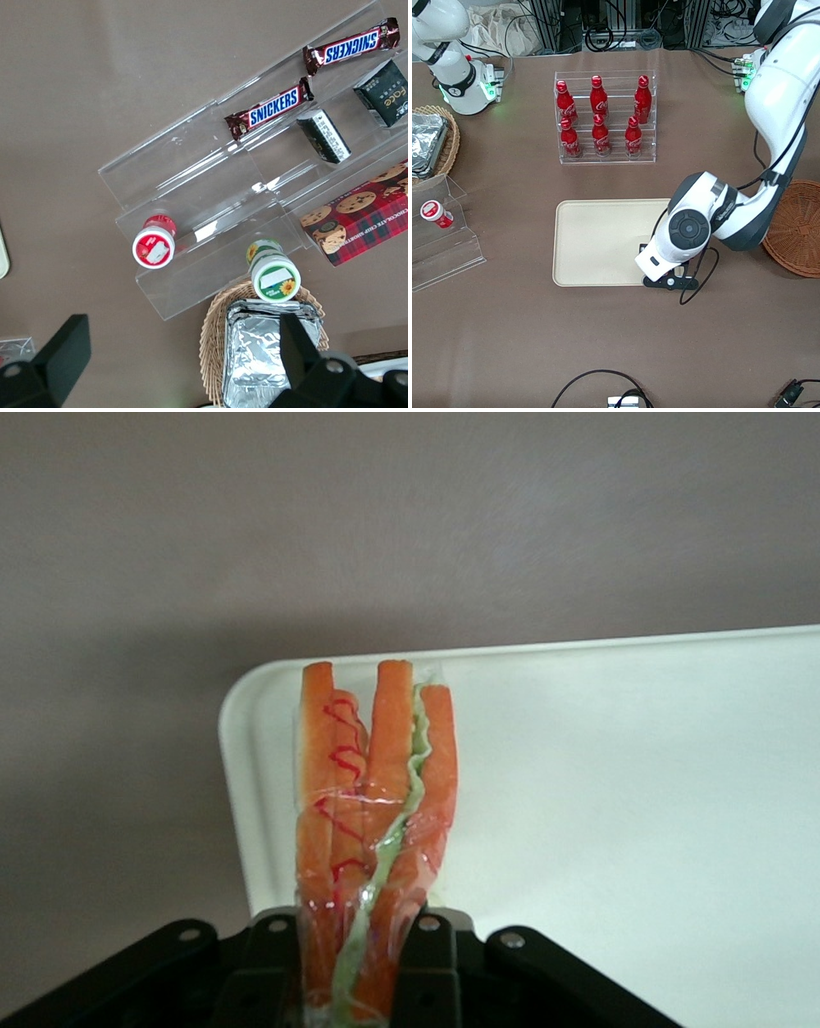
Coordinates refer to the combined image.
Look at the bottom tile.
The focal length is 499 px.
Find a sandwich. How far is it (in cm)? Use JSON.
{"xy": [373, 837], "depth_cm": 12.1}
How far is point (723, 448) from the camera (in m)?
0.227
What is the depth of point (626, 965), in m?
0.299
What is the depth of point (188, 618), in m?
0.234
